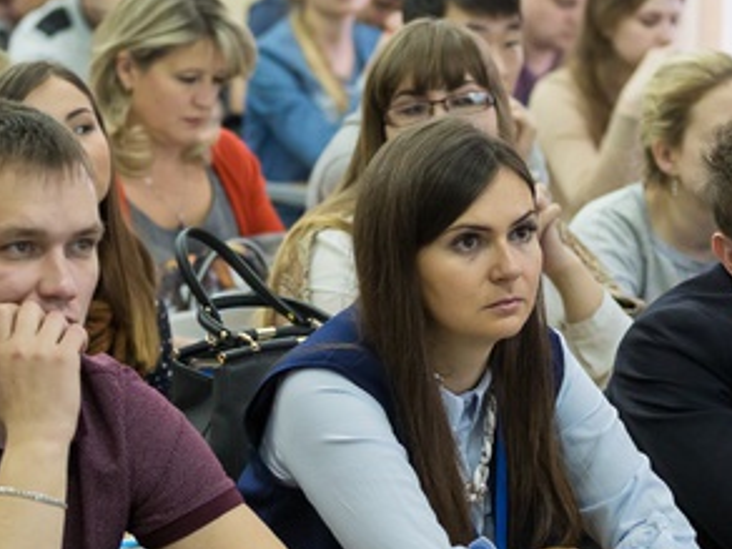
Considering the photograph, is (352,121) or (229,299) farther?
(352,121)

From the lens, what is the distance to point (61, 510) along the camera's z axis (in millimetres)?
2516

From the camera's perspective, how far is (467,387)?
306cm

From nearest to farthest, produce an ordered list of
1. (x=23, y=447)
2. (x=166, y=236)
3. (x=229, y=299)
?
(x=23, y=447) < (x=229, y=299) < (x=166, y=236)

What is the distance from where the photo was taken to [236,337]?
3605mm

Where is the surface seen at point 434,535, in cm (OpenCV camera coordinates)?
(8, 30, 288)

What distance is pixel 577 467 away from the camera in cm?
313

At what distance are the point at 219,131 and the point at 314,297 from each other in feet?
4.01

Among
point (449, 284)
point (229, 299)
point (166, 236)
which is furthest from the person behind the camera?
point (166, 236)

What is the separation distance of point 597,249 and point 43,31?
3565 mm

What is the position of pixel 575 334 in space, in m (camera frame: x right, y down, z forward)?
(0.36, 0.10, 4.26)

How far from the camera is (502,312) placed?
297cm

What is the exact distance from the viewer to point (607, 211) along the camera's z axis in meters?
4.79

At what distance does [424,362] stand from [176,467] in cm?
39

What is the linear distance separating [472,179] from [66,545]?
27.2 inches

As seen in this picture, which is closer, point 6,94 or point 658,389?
point 658,389

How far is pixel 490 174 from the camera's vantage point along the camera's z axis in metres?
3.02

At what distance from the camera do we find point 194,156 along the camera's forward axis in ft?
17.1

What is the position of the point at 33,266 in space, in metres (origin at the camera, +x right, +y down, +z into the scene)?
(-0.35, -0.01, 2.65)

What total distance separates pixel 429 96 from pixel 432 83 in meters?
0.02

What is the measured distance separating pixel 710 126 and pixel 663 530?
1.58 m

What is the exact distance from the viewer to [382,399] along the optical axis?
2.96 meters
